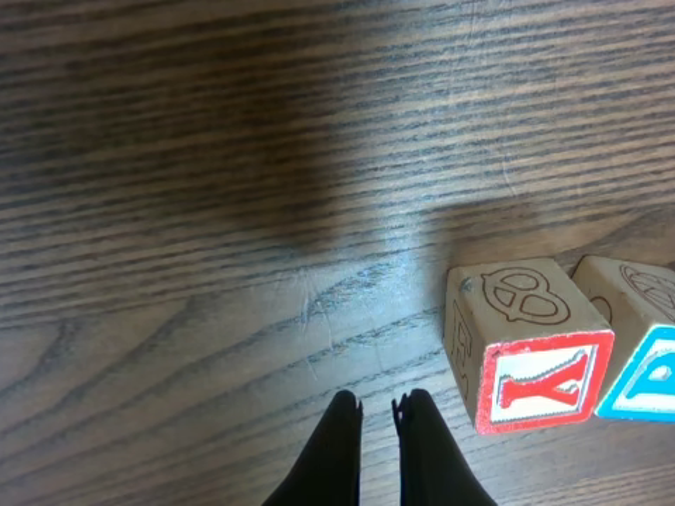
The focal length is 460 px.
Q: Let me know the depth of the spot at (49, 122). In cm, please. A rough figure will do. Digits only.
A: 10
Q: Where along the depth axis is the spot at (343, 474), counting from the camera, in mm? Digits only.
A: 65
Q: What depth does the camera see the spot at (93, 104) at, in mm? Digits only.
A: 96
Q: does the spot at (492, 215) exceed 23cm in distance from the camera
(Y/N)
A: N
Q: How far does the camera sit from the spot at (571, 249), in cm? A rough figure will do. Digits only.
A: 12
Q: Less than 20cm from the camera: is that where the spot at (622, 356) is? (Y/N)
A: Y
